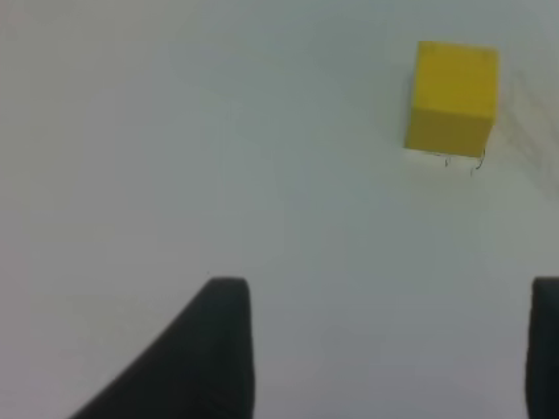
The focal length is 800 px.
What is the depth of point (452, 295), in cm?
30.9
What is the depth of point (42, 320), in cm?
30.0
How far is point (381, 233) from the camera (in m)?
0.32
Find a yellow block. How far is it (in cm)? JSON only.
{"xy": [455, 83], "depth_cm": 31.2}
